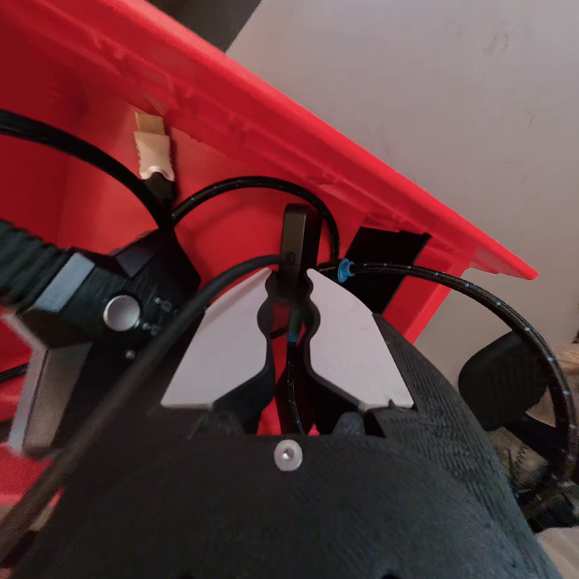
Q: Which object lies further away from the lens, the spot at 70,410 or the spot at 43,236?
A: spot at 43,236
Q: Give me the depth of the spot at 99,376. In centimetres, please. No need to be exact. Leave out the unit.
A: 8
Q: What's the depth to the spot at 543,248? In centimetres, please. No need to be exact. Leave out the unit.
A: 28
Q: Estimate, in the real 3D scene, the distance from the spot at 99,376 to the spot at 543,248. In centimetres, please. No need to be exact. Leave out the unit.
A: 41
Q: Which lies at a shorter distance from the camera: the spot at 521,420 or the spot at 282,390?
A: spot at 282,390
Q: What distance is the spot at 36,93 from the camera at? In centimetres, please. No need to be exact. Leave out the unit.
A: 11
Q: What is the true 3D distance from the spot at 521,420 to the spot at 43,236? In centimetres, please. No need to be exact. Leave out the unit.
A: 69
